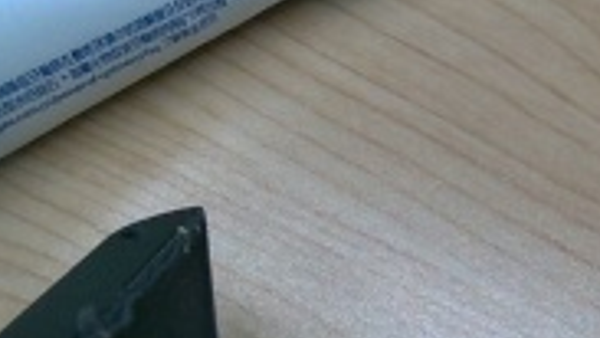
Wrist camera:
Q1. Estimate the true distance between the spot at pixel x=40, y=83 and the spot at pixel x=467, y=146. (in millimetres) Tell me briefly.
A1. Straight-line distance, the spot at pixel x=40, y=83 to the spot at pixel x=467, y=146: 67 millimetres.

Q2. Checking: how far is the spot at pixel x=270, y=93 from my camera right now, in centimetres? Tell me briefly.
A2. The spot at pixel x=270, y=93 sits 13.0 centimetres from the camera.

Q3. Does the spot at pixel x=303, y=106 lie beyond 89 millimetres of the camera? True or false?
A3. true

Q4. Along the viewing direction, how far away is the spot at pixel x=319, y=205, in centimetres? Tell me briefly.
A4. Along the camera's viewing axis, the spot at pixel x=319, y=205 is 11.7 centimetres out.

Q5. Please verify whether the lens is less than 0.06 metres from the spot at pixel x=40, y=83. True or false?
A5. false

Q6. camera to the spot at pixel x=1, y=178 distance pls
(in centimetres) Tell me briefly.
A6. The z-distance from the camera to the spot at pixel x=1, y=178 is 13.0 centimetres.

